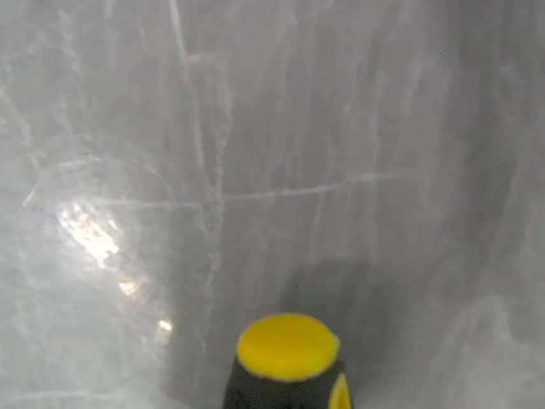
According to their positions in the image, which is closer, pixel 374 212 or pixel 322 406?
pixel 322 406

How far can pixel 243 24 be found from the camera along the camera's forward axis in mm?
84

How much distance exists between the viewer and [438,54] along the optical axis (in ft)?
0.276

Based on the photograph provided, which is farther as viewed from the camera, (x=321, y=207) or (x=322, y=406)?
(x=321, y=207)

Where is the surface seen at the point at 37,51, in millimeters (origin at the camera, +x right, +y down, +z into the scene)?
(-46, -28, 87)

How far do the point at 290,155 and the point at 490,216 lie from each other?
45mm

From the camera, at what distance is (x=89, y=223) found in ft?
0.301

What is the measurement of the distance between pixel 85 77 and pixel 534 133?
9.2 centimetres

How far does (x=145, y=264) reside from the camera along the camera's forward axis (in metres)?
0.093

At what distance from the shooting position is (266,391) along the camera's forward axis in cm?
7.0

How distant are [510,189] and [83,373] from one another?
10.1cm

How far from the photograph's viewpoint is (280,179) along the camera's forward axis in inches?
3.51

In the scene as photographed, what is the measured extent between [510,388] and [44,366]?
10.7 centimetres

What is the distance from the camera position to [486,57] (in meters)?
0.084

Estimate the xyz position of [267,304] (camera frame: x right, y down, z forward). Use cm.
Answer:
(-0.1, 2.1, 9.4)

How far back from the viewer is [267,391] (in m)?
0.070

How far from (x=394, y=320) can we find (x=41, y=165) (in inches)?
3.20

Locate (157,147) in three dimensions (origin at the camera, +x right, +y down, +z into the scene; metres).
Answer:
(-0.023, -0.011, 0.089)

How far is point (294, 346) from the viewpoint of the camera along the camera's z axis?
73mm
